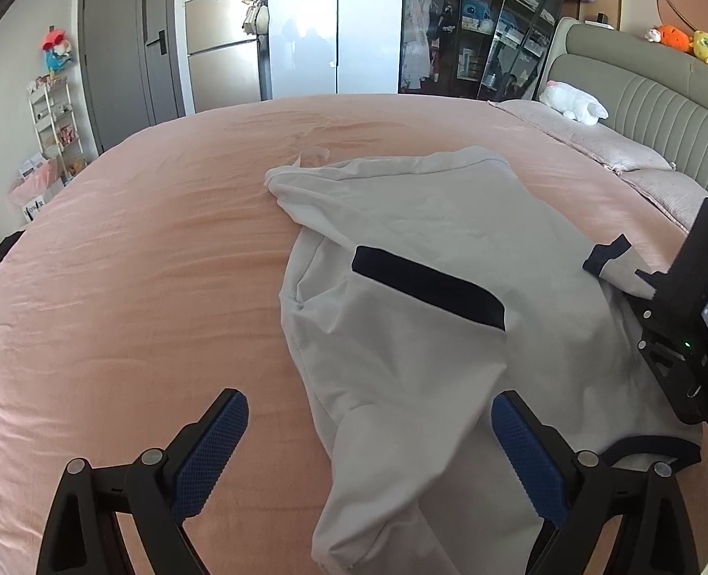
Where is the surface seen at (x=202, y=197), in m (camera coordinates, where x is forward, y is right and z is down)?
(0.377, -0.206, -0.124)

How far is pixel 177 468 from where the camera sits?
61 mm

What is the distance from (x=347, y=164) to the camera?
0.392 m

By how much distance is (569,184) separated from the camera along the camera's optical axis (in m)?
0.451

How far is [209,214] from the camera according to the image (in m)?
0.340

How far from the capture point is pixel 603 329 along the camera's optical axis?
0.170m

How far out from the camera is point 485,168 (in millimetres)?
367

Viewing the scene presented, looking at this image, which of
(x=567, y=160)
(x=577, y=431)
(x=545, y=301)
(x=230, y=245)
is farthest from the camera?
(x=567, y=160)

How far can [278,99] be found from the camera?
956mm

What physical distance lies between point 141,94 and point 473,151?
2.587m

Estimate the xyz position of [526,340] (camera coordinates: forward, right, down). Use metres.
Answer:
(0.179, 0.112, 0.034)

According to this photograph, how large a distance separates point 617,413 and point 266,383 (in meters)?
0.231

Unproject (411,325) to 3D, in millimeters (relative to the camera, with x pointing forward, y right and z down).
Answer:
(153, 29, 19)

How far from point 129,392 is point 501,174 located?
1.490 feet

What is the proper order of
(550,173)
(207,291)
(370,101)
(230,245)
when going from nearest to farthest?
(207,291)
(230,245)
(550,173)
(370,101)

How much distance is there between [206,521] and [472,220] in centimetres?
32.2

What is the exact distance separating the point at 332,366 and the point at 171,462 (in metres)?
0.103

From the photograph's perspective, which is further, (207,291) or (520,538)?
(207,291)

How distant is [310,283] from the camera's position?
0.226m

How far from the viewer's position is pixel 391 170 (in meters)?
0.376

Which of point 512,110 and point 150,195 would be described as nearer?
point 150,195

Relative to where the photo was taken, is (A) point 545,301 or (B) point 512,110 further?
(B) point 512,110

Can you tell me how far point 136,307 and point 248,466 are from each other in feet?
0.591
